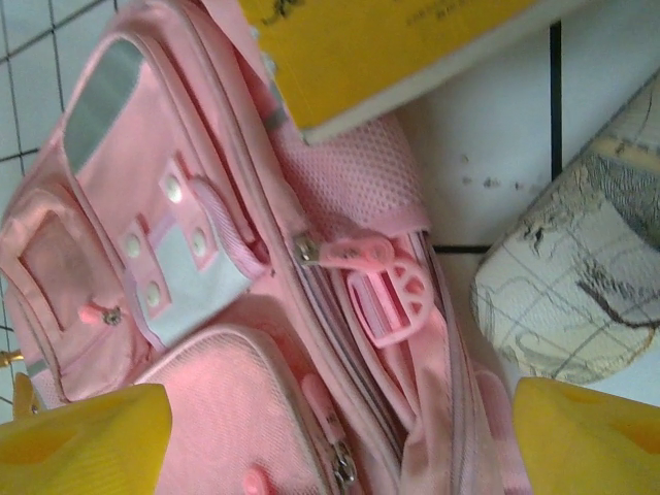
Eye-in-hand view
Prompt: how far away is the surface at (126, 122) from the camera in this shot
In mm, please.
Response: About 236 mm.

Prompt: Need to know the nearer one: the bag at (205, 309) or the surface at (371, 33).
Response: The surface at (371, 33).

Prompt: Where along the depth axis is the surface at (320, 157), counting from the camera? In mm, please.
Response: About 173 mm.

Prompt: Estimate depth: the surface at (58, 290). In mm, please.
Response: About 317 mm.

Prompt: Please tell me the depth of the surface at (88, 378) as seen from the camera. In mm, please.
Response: About 298 mm.

